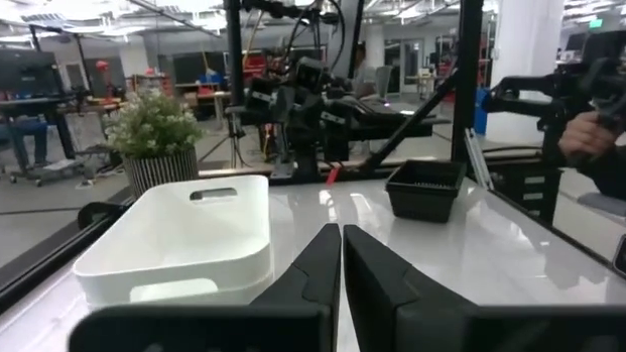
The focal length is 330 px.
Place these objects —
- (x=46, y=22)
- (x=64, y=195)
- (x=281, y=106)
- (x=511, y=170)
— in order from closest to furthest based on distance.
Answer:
(x=281, y=106), (x=511, y=170), (x=64, y=195), (x=46, y=22)

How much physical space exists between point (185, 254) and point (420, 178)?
0.377 metres

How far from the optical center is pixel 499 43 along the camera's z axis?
2987 millimetres

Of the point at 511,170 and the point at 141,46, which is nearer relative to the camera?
the point at 511,170

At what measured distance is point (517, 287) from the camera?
32.0 centimetres

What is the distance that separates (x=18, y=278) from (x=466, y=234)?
54.5cm

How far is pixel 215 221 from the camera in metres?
0.415

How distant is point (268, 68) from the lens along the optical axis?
0.585 m

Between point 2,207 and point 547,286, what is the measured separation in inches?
139.30

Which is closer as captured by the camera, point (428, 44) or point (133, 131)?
point (133, 131)

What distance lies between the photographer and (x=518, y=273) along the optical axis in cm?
33.7

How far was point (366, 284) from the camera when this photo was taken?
7.4 cm

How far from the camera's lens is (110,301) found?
0.773ft

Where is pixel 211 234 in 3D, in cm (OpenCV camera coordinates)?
(-13.2, 7.6, 42.1)

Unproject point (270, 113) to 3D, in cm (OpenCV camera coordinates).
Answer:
(-7.4, -10.9, 57.1)

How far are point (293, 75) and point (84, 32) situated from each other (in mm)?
4153

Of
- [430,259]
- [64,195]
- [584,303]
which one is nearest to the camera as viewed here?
[584,303]

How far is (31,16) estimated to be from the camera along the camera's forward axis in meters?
3.502

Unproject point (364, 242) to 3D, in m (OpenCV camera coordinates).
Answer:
(0.014, 0.018, 0.088)

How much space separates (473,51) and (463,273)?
0.480m

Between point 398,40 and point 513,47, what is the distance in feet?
3.284

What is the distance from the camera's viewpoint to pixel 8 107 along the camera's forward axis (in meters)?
3.160

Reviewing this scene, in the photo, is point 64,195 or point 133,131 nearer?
point 133,131
